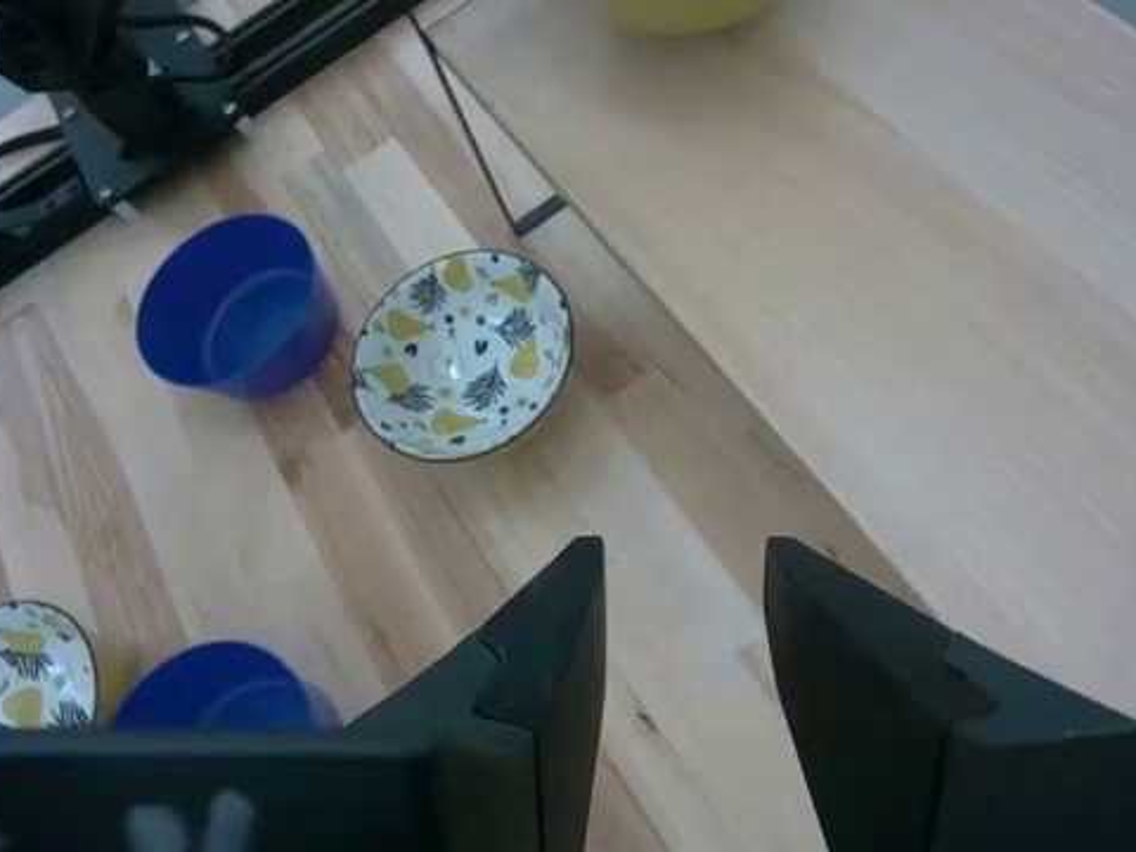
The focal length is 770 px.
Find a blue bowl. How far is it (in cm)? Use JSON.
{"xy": [237, 320], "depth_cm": 50.1}
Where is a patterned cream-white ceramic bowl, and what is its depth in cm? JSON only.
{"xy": [5, 675], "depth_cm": 40.8}
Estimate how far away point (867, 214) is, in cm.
26.5
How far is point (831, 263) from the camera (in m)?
0.26
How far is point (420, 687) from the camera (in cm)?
6.5
